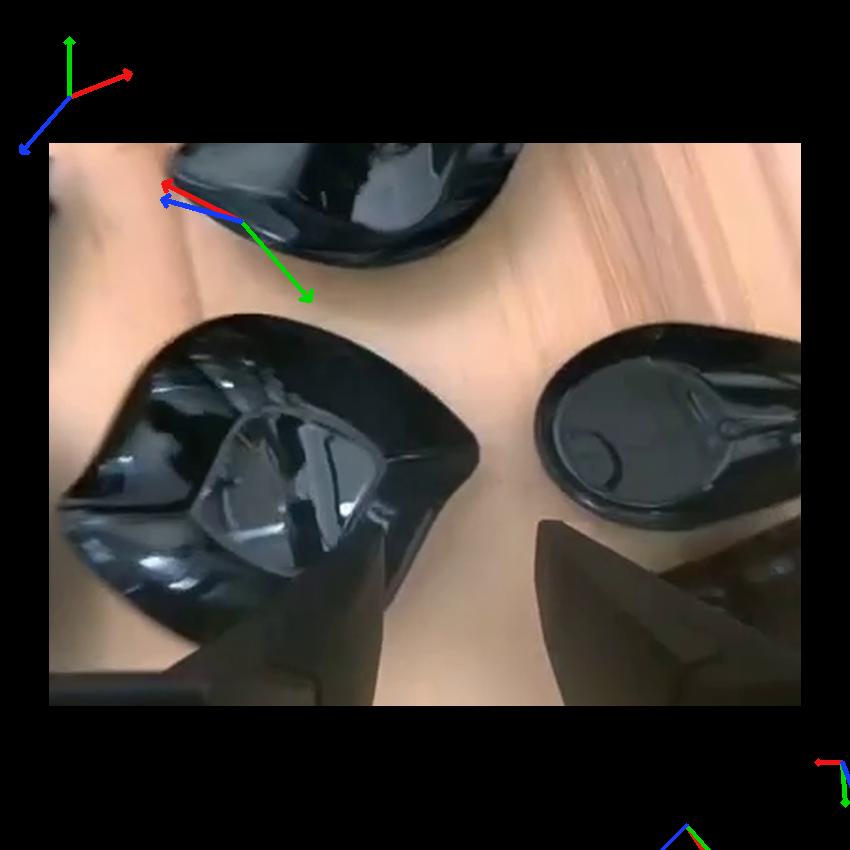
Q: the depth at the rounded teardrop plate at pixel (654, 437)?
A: It's roughly 14.0 centimeters from the lens.
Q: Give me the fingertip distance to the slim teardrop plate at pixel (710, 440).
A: Close to 6.7 centimeters.
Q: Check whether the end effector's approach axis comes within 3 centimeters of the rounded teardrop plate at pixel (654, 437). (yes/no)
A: No
